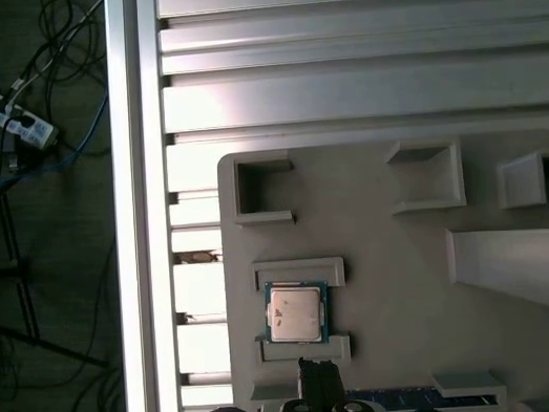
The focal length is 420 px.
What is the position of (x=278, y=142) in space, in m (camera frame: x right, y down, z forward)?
(0.003, -0.042, 0.278)

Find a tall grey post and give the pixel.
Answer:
[542,265]

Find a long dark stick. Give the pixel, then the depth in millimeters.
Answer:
(416,395), 241 millimeters

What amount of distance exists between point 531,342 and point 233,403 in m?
0.19

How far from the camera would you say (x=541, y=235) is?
0.477ft

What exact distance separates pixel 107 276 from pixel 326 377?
44.49 inches

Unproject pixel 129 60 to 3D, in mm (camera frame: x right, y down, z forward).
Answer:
(-98, -99, 287)

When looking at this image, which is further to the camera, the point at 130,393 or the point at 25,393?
the point at 25,393

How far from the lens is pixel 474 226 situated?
0.25m

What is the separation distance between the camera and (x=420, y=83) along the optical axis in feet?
0.89

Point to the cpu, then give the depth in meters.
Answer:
(296, 311), 0.247 meters

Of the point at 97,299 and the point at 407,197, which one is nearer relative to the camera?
the point at 407,197

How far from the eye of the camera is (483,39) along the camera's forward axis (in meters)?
0.27

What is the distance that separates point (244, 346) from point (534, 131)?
0.23 metres

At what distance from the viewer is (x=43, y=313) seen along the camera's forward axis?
1161mm

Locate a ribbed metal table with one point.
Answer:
[374,66]

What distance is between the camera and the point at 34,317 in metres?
1.15

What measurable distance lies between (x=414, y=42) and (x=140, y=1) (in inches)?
7.37

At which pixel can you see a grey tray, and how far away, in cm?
(394, 277), 25.7 cm

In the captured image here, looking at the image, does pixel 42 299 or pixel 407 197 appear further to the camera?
pixel 42 299

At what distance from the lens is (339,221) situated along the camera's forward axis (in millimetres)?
261

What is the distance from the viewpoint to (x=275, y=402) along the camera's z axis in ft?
0.79
